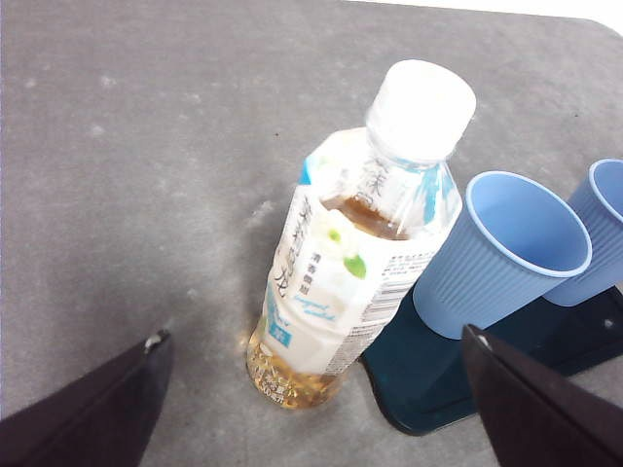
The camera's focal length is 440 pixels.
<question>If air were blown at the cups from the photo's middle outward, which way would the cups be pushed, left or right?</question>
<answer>Right</answer>
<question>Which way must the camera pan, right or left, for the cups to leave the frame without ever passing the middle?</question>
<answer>Left</answer>
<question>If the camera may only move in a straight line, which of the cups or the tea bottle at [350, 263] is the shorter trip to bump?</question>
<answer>The tea bottle</answer>
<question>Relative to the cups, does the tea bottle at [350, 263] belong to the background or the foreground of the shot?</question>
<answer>The foreground</answer>
